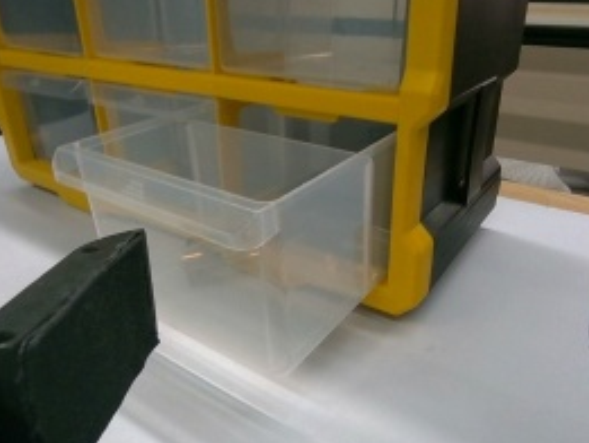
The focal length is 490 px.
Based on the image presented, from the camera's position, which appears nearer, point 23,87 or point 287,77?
point 287,77

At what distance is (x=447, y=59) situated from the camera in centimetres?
20.1

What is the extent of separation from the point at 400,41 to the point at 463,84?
4.5 centimetres

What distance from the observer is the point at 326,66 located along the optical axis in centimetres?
23.9

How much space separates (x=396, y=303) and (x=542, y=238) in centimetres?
16.3

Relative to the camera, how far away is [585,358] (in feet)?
0.762

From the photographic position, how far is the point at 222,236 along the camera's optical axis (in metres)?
0.168

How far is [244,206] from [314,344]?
0.088 meters

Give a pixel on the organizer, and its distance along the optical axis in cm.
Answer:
[303,59], 24.6 cm

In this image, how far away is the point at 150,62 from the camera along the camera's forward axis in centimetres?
31.6

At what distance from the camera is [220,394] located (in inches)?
8.73

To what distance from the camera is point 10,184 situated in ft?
1.542

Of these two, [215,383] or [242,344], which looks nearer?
[242,344]

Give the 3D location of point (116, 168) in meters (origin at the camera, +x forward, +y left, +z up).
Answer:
(0.195, 0.069, 0.021)

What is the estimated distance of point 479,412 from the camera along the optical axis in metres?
0.206

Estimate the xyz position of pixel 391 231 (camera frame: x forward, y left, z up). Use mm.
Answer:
(236, -48, -5)

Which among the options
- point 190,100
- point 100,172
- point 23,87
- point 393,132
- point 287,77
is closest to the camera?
point 100,172

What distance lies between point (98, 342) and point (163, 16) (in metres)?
0.263
